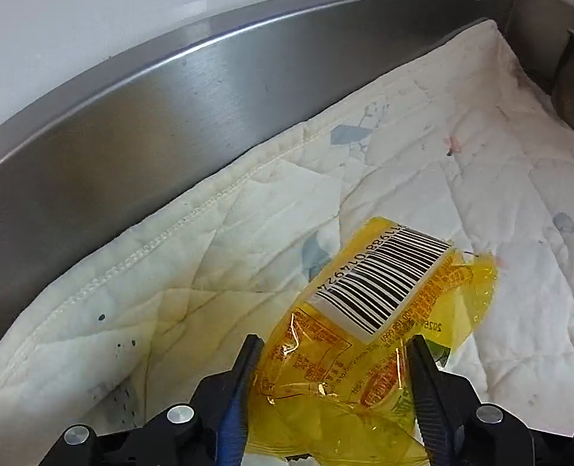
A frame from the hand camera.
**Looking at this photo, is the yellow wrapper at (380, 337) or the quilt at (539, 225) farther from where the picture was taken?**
The quilt.

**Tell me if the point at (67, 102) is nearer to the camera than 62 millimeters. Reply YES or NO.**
NO.

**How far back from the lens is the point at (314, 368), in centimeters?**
10.0 centimeters.

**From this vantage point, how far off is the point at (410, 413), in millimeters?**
94 millimeters.

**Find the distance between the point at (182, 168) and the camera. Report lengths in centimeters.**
13.5 centimeters.

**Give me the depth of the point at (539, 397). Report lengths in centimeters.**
13.3 centimeters.

